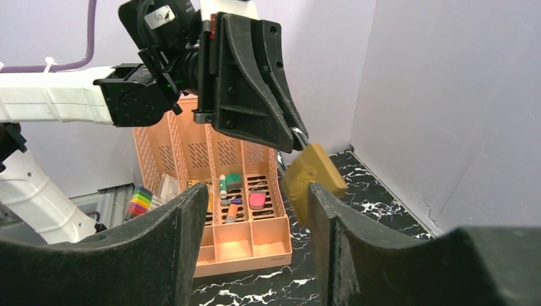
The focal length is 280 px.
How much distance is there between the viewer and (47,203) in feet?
1.40

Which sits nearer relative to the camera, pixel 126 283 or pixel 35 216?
pixel 126 283

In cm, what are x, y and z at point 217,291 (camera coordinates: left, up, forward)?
(11.1, -28.0, 56.9)

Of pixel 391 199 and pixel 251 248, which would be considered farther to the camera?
pixel 391 199

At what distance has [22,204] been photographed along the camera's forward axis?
0.41m

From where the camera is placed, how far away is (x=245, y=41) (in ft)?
0.74

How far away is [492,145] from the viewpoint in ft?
1.78

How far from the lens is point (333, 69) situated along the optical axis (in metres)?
0.82

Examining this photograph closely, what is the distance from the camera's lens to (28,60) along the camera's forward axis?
0.58 meters

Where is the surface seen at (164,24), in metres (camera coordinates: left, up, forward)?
(0.101, 0.125, 0.261)

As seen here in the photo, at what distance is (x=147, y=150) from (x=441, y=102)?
28.06 inches

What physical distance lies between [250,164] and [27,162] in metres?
0.52

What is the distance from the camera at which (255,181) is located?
831mm

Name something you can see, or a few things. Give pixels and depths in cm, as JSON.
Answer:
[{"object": "padlock", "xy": [314, 175], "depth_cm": 19.4}]

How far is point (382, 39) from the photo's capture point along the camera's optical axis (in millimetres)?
762

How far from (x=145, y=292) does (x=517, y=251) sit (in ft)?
0.26

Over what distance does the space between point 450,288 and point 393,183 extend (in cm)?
85.5

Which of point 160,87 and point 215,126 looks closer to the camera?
point 215,126
